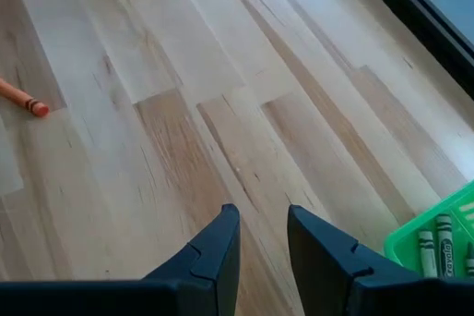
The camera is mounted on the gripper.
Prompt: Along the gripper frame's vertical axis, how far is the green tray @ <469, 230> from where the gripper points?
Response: Down by 65 mm

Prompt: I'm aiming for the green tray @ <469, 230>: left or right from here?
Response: Right

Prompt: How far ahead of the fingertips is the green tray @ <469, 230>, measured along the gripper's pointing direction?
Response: 93 mm

